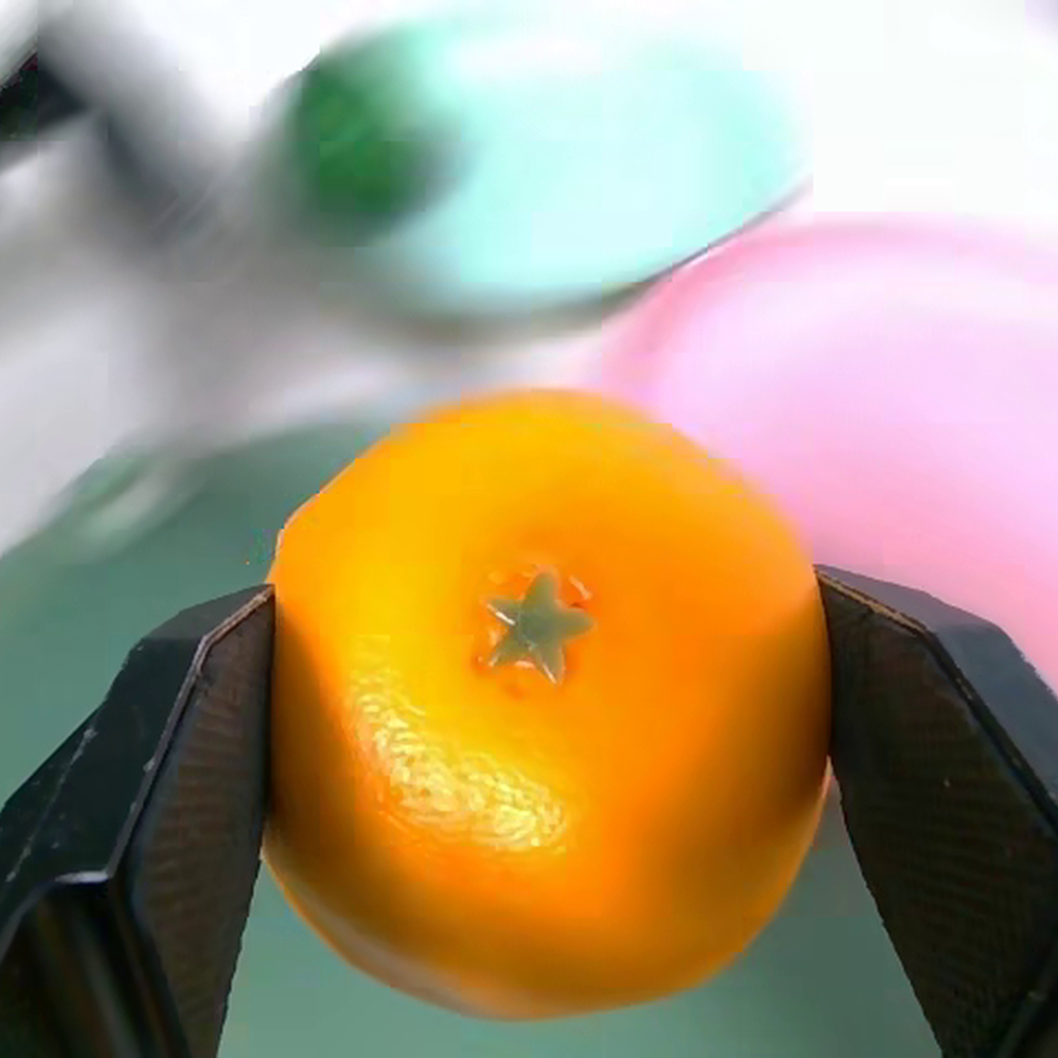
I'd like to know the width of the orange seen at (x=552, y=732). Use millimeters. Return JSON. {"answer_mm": 57}
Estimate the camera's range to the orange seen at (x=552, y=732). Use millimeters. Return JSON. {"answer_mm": 81}
